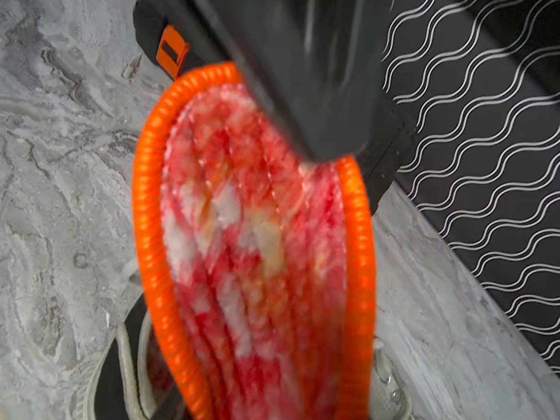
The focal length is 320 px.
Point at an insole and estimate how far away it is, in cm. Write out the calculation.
Position in the image: (254, 237)
Opposite edges: (175, 296), (346, 282)
Apparent size = √((346 − 175)² + (296 − 282)²) = 172 px
Physical size ≈ 4.7 cm
Depth = focal length × physical size ÷ apparent size = 320 × 4.7 ÷ 172 = 8.7 cm
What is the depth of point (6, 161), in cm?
27.6
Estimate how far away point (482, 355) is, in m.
0.467
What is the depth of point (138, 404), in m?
0.181
